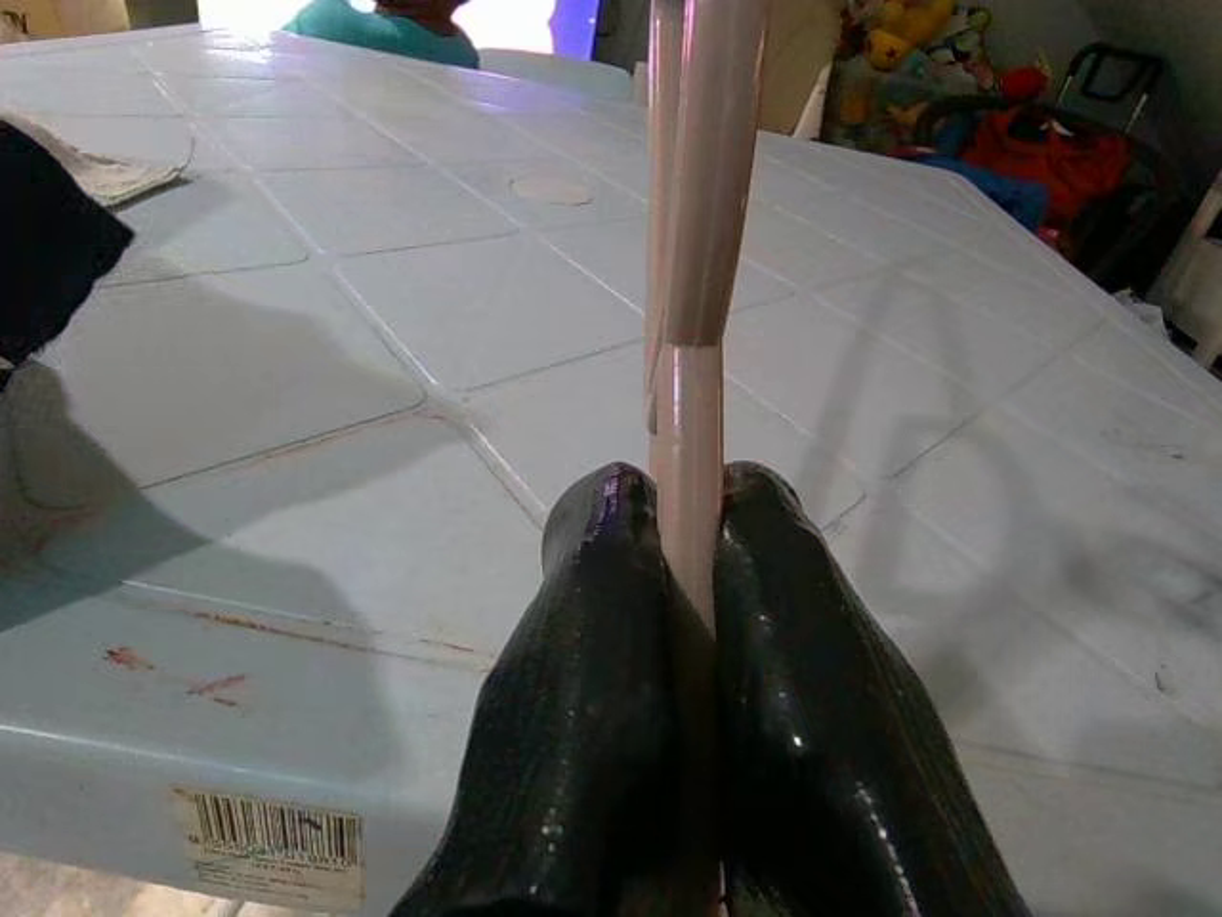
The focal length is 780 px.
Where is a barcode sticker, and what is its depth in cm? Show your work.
Location: (268, 830)
Opposite edges: (188, 838), (363, 867)
Size in the image = √((363 − 188)² + (867 − 838)²) = 177 px
Real size ≈ 3.1 cm
Distance from the camera = focal length × real size ÷ size in the image = 780 × 3.1 ÷ 177 = 13.7 cm
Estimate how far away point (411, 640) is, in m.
0.160
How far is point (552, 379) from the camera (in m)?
0.260
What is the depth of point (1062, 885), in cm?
15.2
